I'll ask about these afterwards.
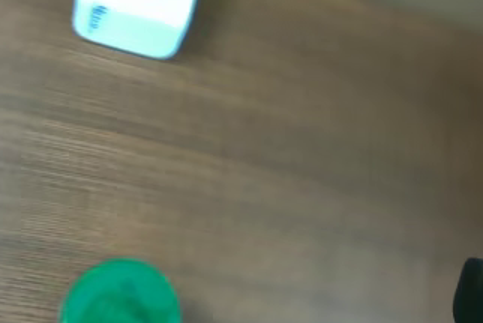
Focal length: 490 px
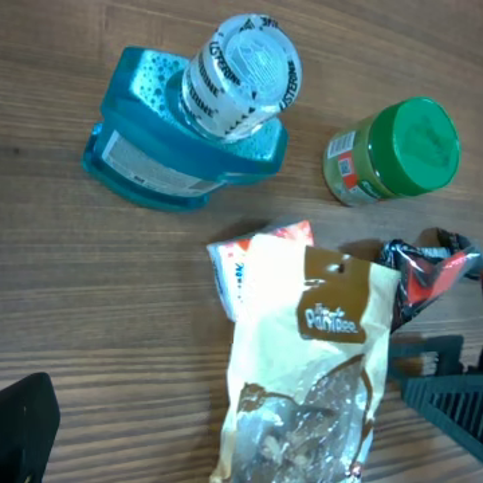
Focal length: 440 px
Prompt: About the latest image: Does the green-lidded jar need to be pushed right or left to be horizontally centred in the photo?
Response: left

